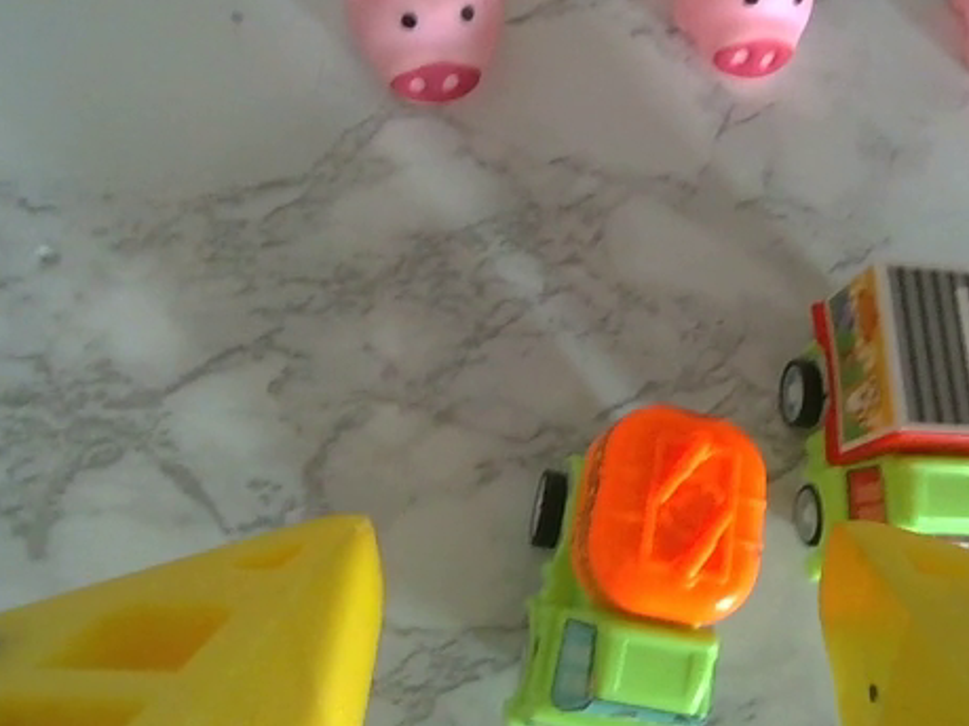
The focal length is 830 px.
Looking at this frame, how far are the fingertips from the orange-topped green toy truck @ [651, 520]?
17 millimetres
